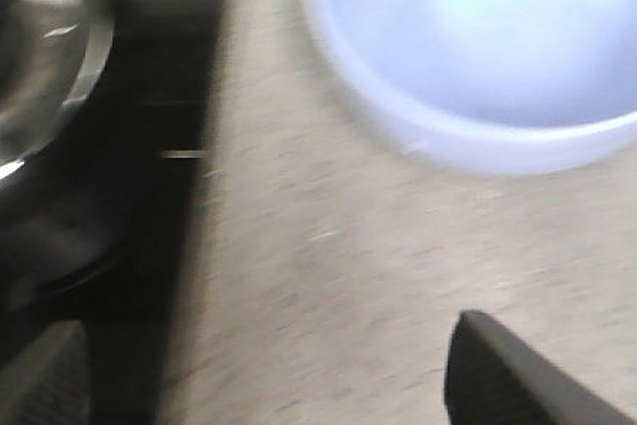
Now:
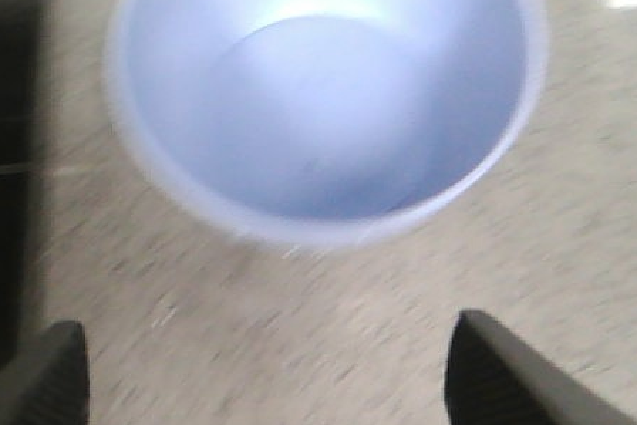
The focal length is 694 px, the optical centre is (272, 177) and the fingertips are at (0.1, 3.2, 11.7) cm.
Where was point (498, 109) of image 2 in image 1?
out of view
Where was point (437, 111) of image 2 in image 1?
[626, 60]
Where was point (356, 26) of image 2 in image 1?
out of view
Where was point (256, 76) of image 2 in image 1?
[438, 24]
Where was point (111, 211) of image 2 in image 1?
[284, 137]
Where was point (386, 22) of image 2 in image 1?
out of view
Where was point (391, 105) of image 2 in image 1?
[576, 57]
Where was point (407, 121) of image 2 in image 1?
[592, 71]
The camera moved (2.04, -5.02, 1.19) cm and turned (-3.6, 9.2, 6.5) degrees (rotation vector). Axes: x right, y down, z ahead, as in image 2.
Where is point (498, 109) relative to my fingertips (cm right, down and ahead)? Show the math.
Same point in image 1: out of view, so can't triangulate
Estimated depth: about 24.0 cm
Right of the camera = (x - centre x) * depth / focal length = (498 - 272) * 24.0 / 694 = 7.8 cm
Down from the camera = (y - centre y) * depth / focal length = (109 - 177) * 24.0 / 694 = -2.4 cm
From the fingertips = (right, down, depth) - fingertips = (7.8, -2.4, 24.0) - (0.1, 3.2, 11.7) = (7.7, -5.6, 12.3) cm
Would the fingertips close on that exact spot? no
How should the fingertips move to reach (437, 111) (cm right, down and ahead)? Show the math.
Same point in image 1: (626, 60)
Lens distortion: small
Corrected for the turn = (626, 60) rotated by (3.6, -9.2, -6.5) degrees = (482, -8)
Shift in y = -8 - 111 = -119 px
Pixels from centre = -8 - 177 = -185 px
Depth = (focal length * move down - pixels from centre * move ahead) / shift = (694 * (-5.02) - (-185) * 1.19) / (-119) = (-3483.88 - (-220.15)) / (-119) = -3263.73 / (-119) = 27.4 cm
Right of the camera = (x - centre x) * depth / focal length = (437 - 272) * 27.4 / 694 = 6.5 cm
Down from the camera = (y - centre y) * depth / focal length = (111 - 177) * 27.4 / 694 = -2.6 cm
From the fingertips = (right, down, depth) - fingertips = (6.5, -2.6, 27.4) - (0.1, 3.2, 11.7) = (6.4, -5.8, 15.7) cm
Would the fingertips close on that exact spot? no
